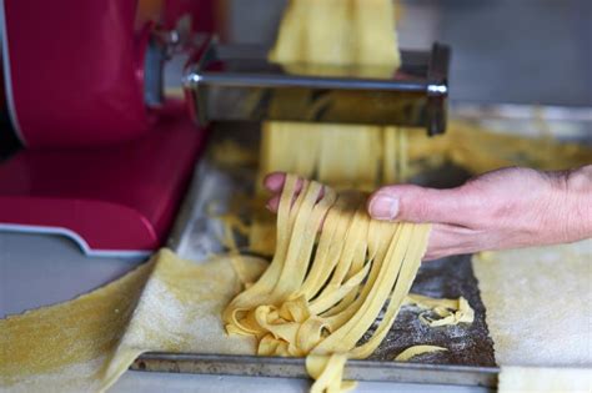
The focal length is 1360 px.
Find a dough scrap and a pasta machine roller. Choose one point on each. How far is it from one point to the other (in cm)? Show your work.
Dough scrap: at (442, 310), depth ≈ 86.1 cm
Pasta machine roller: at (316, 89), depth ≈ 93.3 cm
Offset across the image ≈ 16.6 cm
Depth offset = 93.3 - 86.1 = 7.2 cm
Distance = √(offset across the image² + depth offset²) = √(16.6² + 7.2²) = 18.1 cm
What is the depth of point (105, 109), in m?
0.952
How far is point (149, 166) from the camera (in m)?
0.993
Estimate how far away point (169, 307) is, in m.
0.858
